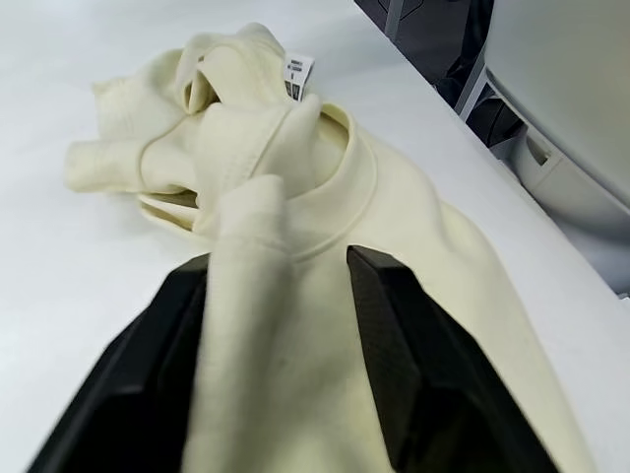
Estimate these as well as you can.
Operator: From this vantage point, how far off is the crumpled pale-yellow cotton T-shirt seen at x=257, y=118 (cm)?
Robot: 11 centimetres
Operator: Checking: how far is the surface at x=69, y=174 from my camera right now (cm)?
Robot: 13 centimetres
